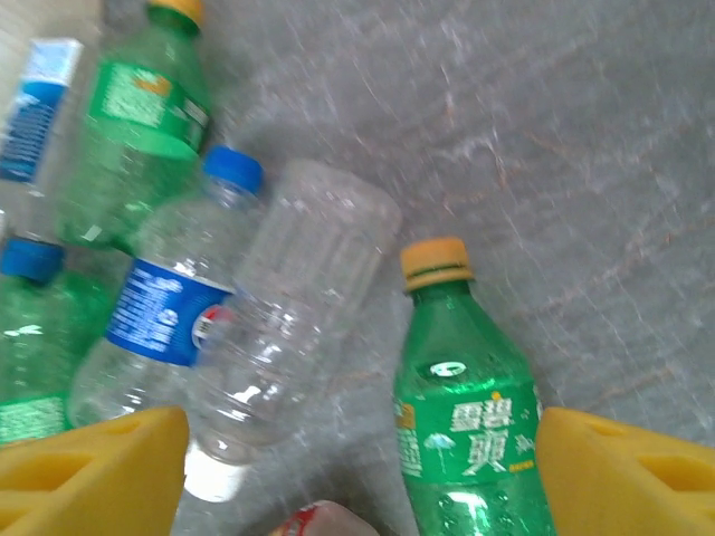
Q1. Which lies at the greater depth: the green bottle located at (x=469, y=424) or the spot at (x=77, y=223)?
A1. the spot at (x=77, y=223)

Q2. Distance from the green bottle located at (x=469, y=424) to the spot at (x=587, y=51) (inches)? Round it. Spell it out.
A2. eight inches

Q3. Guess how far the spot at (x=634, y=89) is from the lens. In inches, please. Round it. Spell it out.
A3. eight inches

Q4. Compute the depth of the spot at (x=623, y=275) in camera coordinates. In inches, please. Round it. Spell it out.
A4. eight inches

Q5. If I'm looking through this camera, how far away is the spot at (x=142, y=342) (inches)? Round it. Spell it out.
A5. eight inches

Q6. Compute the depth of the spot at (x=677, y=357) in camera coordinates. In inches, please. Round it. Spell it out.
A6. eight inches

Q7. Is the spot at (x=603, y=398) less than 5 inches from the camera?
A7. no

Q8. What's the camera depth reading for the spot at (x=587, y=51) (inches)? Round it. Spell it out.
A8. nine inches

